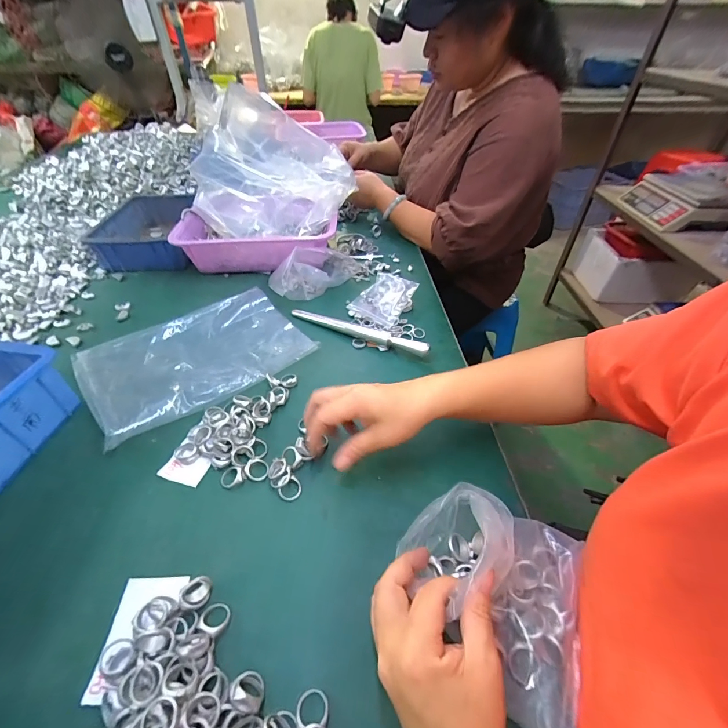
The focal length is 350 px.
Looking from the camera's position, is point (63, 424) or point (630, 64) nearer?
point (63, 424)

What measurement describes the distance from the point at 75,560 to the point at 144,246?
55.9cm

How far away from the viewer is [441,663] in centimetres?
20.4

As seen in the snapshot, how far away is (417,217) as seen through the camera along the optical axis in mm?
753

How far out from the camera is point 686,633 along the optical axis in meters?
0.184

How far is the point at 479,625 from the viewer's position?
22.4 cm

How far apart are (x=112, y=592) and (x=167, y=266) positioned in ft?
1.954

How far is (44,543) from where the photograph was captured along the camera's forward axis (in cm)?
33.0

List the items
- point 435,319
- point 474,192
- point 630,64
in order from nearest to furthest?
point 435,319 → point 474,192 → point 630,64

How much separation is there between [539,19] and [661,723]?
0.803 metres

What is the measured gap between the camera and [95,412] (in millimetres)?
430

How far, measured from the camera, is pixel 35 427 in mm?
401

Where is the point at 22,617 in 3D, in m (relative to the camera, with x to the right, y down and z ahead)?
(-0.287, 0.213, 0.292)

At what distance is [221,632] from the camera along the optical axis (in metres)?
0.276

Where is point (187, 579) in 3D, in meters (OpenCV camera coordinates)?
(-0.156, 0.191, 0.307)

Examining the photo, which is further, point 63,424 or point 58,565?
point 63,424

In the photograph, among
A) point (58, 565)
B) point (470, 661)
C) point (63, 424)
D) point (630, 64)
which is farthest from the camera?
point (630, 64)

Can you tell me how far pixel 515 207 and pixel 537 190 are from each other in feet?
0.199

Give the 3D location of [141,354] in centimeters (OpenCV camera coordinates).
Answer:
(-33.2, -1.4, 51.7)

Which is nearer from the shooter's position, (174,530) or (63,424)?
(174,530)

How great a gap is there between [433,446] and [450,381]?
9.8 centimetres

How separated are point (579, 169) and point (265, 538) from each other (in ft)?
8.339

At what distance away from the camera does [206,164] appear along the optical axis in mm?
633
